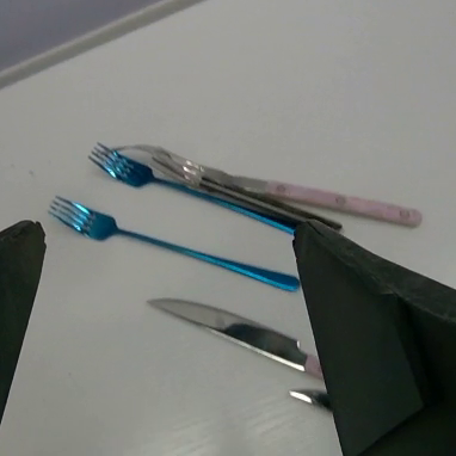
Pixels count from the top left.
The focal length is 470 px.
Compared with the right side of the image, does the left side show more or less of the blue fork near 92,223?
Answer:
more
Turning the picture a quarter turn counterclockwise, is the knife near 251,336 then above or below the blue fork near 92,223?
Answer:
above
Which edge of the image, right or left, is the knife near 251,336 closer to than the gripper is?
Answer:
right
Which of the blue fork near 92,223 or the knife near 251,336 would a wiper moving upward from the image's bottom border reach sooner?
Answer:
the knife
